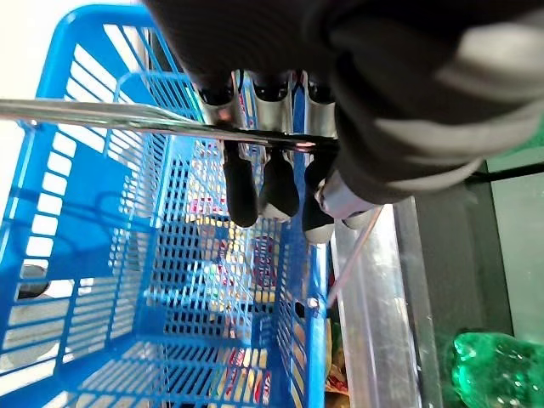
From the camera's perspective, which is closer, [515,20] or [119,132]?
[515,20]

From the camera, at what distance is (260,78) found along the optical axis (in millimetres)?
108

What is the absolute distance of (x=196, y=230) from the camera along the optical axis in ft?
1.464

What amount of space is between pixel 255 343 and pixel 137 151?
33.1 centimetres

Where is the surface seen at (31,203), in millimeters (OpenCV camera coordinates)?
(-197, -13, 212)

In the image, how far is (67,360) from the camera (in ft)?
0.883

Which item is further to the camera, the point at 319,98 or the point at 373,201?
the point at 319,98

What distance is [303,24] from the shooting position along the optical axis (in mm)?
55

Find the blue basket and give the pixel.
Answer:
(76, 280)

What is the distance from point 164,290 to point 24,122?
0.953ft

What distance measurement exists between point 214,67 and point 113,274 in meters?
0.340

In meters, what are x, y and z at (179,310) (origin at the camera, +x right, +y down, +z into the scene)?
(-0.155, 0.145, 0.421)

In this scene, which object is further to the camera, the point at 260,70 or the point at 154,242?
the point at 154,242

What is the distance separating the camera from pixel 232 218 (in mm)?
138

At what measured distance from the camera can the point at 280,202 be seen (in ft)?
0.426

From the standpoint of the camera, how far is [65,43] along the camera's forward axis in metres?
0.230

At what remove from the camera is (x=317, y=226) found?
0.135m

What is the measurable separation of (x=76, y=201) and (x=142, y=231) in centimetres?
14.8
